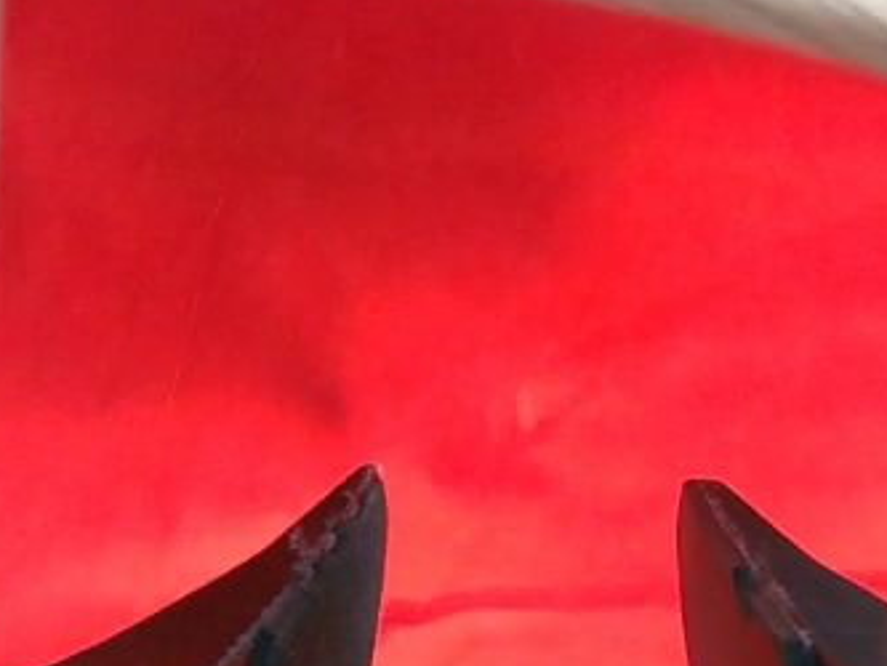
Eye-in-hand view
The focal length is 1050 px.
The gap between the jaw tips and the red cloth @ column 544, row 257 is about 33 mm.
